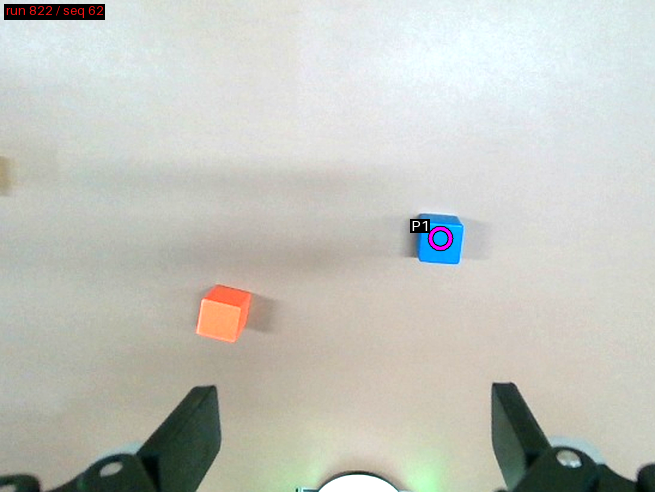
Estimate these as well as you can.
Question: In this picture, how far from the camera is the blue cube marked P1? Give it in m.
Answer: The blue cube marked P1 sits 0.549 meters from the camera.

